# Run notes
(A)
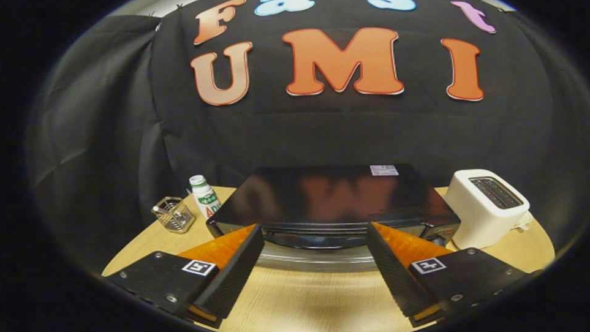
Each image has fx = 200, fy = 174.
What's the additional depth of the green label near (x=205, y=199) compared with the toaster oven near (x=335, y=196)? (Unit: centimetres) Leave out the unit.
13.8
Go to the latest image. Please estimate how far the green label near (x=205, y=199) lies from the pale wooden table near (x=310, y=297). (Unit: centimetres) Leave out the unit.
33.7
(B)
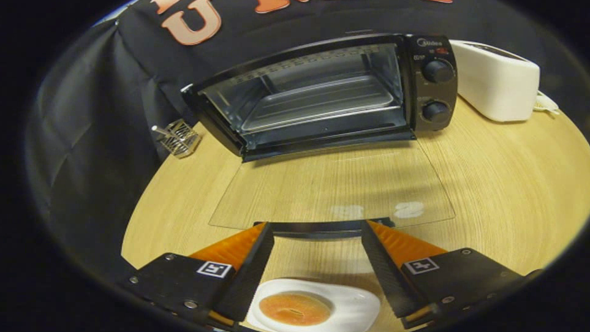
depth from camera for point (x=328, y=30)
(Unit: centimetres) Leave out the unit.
46.2
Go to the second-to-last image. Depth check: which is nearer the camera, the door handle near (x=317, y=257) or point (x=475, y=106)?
door handle near (x=317, y=257)
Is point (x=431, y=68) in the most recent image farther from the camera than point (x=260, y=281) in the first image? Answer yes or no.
no
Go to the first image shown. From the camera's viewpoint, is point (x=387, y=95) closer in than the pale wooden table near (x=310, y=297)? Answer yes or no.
no
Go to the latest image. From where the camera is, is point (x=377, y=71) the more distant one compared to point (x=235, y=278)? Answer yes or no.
yes
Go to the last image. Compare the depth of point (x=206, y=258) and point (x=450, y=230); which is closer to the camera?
point (x=206, y=258)
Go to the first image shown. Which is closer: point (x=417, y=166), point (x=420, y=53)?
point (x=420, y=53)
